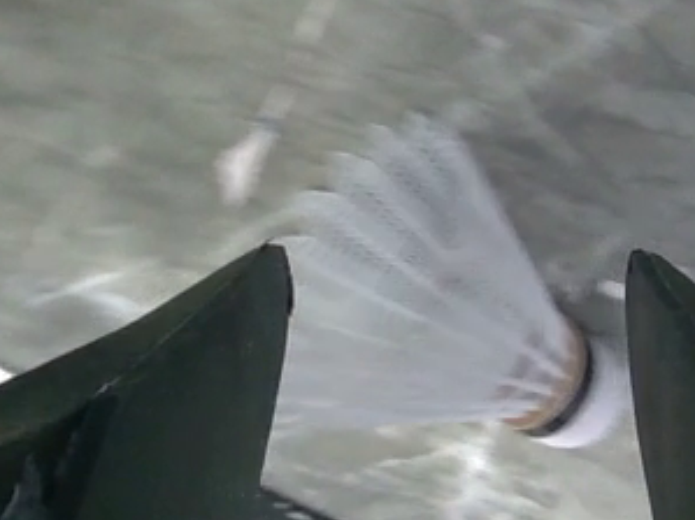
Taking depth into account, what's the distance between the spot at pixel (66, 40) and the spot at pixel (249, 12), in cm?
4.4 centimeters

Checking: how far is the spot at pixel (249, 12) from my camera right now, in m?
0.180 meters

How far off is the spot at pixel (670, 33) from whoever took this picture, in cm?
15.5 centimeters

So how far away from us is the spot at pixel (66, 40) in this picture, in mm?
199 millimeters

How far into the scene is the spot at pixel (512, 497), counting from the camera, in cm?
26.1 centimeters

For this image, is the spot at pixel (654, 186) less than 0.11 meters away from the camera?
no

